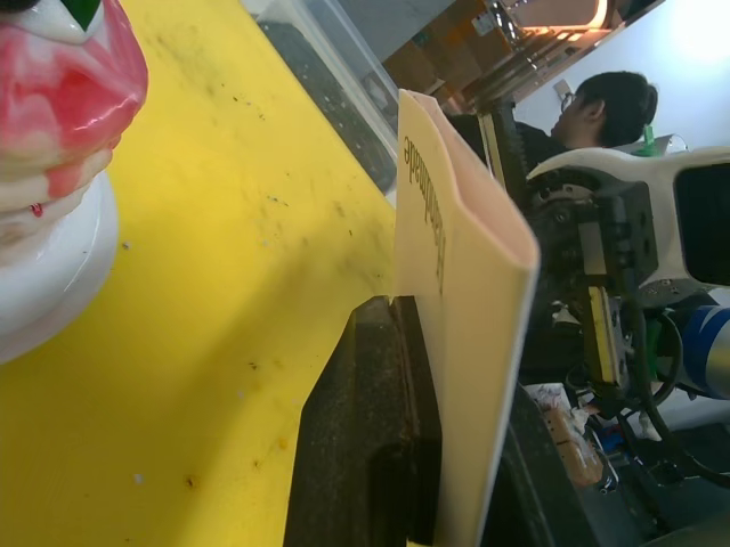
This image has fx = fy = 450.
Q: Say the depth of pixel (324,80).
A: 47.2 cm
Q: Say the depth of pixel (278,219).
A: 26.4 cm
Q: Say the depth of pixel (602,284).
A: 15.7 cm
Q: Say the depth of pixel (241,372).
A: 18.4 cm
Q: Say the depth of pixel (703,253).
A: 15.0 cm
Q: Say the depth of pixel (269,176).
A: 28.0 cm
